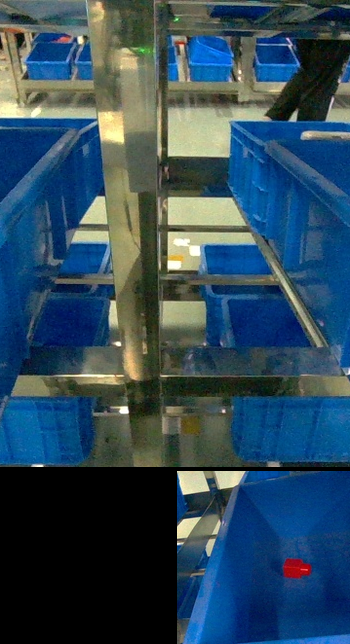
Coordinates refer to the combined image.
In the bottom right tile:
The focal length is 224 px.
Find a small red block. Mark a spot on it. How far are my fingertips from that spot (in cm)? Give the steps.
Where the fingertips would meet: at (273, 624), depth ≈ 10.1 cm
Small red block: at (297, 568), depth ≈ 49.5 cm
Ahead = object depth − fingertip depth = 49.5 − 10.1 = 39.4 cm
Right of the fingertips ≈ 8.6 cm
Down from the fingertips ≈ -3.6 cm
Distance = √(ahead² + right² + down²) = √(39.4² + 8.6² + (-3.6)²) = 40.5 cm
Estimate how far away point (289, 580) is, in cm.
50.8
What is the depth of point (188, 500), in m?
1.043
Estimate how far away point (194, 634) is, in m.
0.210
